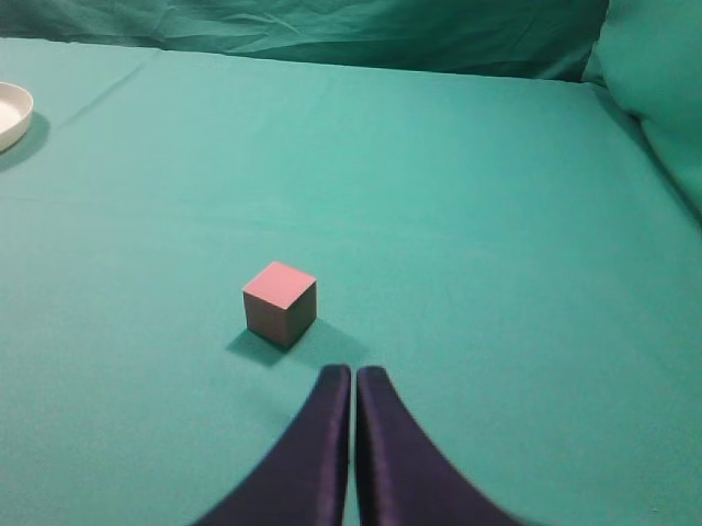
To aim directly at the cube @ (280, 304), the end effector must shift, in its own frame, down.
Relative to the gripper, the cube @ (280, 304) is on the left.
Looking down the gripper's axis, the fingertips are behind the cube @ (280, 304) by 0.153 metres.
